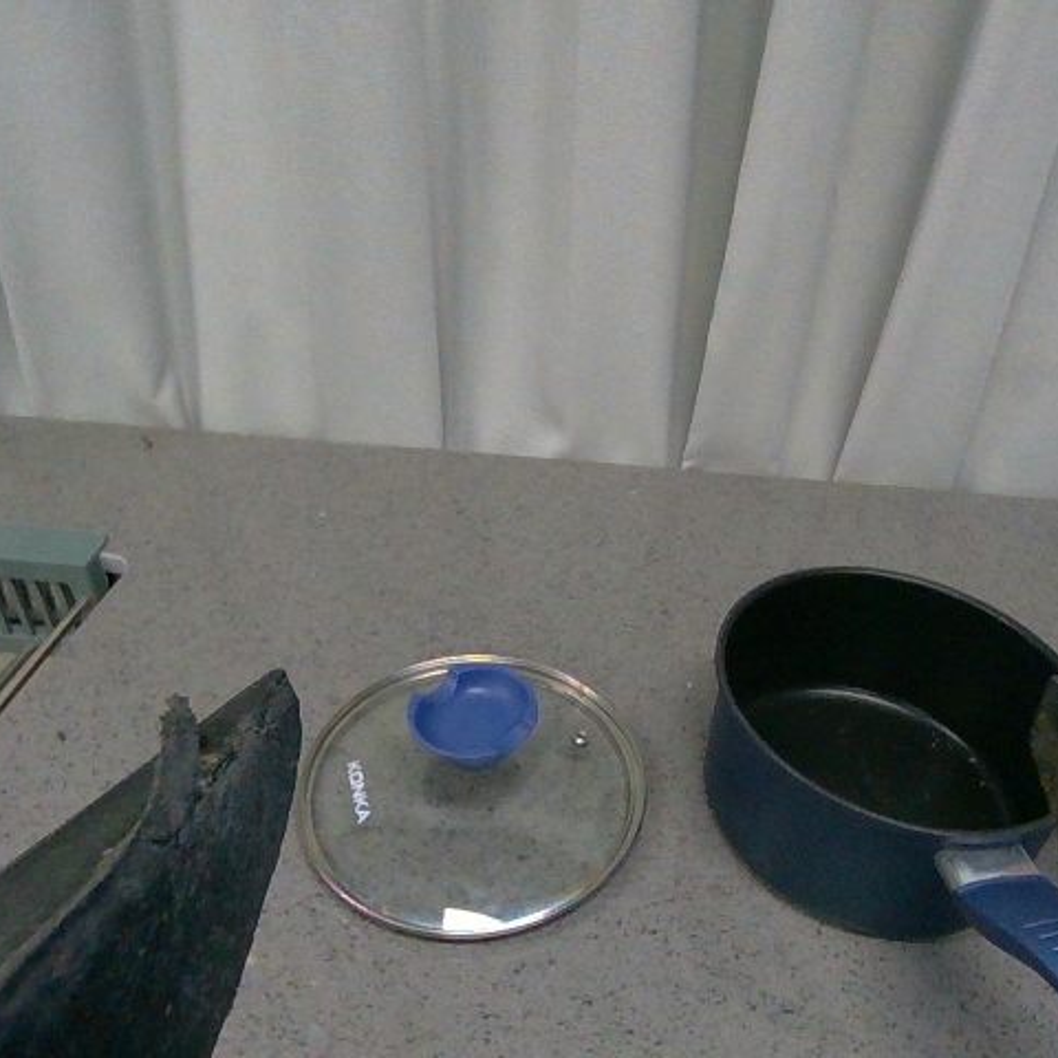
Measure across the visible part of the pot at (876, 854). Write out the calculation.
True size ~ 16.1 cm
Opposite edges: (881, 938), (1027, 631)
Size in the image = sqrt((1027 - 881)**2 + (938 - 631)**2) = 340 px
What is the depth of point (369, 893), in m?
0.387
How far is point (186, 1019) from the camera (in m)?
0.076
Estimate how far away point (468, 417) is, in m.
0.729
